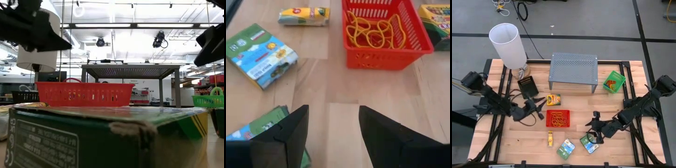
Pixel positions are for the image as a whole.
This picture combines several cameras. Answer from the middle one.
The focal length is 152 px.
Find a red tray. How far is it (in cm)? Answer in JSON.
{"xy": [387, 32], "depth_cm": 27.8}
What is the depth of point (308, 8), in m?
0.278
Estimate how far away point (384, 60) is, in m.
0.210
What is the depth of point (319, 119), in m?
0.200
